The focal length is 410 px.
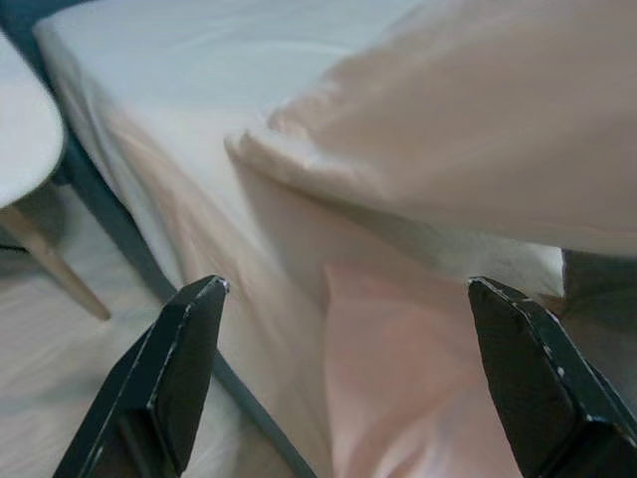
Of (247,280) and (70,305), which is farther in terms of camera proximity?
(70,305)

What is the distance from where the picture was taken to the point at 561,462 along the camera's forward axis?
0.071 m

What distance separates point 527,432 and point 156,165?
0.513 m

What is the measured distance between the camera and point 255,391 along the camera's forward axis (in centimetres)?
48.0

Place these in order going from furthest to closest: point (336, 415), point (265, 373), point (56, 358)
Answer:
1. point (56, 358)
2. point (265, 373)
3. point (336, 415)

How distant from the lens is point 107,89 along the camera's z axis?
22.12 inches

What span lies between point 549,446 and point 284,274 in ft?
1.216

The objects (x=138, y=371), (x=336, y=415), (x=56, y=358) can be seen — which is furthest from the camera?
(x=56, y=358)

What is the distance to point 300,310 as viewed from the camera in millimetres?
412

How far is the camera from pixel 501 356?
91 mm

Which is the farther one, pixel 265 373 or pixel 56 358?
pixel 56 358

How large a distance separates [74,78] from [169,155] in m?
0.240

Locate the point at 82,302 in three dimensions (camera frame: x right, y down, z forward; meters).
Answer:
(-0.483, 0.134, 0.816)

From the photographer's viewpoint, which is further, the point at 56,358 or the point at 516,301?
the point at 56,358

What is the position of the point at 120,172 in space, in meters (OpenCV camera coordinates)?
(-0.272, -0.085, 0.549)

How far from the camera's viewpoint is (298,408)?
42.4cm

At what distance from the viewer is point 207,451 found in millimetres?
686

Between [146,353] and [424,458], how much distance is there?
26.2 centimetres

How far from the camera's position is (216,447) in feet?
2.277

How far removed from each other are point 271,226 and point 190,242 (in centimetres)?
10.2

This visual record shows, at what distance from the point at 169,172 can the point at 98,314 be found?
0.459 m

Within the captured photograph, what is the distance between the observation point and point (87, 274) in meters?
0.858

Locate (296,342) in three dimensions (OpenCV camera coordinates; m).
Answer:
(-0.026, 0.106, 0.406)
